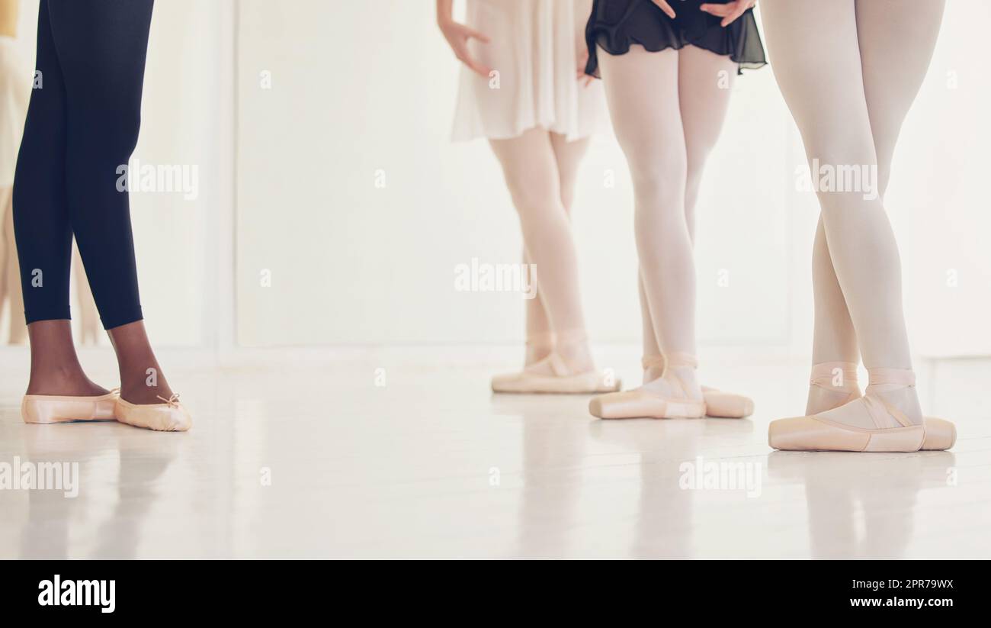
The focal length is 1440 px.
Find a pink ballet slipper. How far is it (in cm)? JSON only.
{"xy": [855, 422], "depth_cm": 229.7}
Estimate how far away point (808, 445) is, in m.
2.317
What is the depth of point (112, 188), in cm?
255.2
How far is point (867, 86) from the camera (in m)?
2.373
